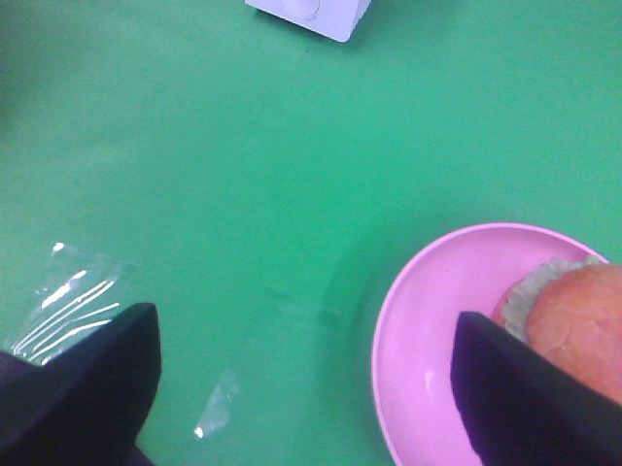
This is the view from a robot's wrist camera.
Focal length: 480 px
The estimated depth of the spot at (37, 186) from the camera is 35.1cm.
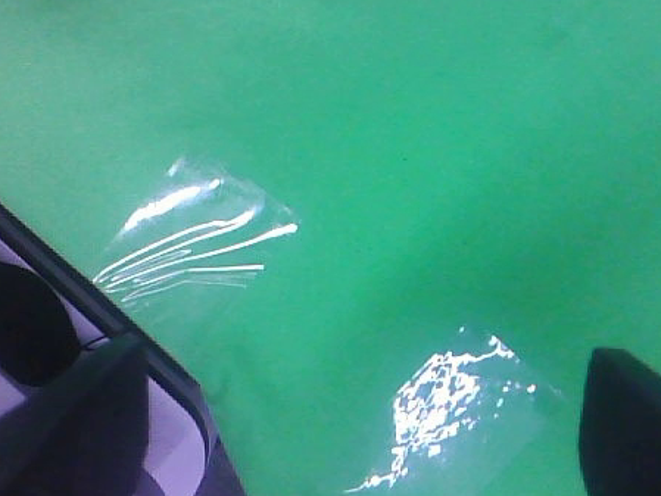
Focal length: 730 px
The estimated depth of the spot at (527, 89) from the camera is 30.7cm.
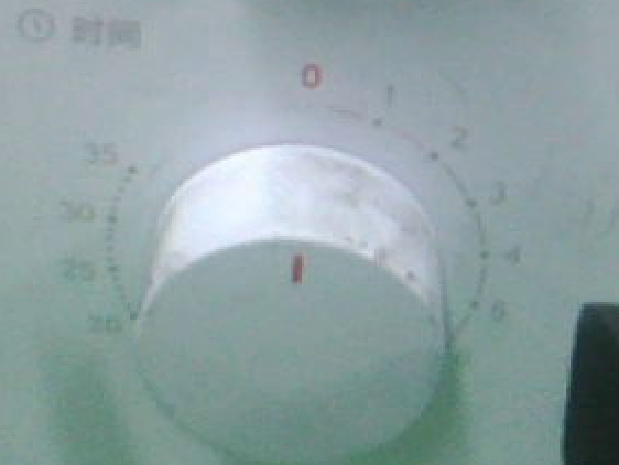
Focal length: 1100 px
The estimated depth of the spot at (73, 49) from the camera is 12.8cm.
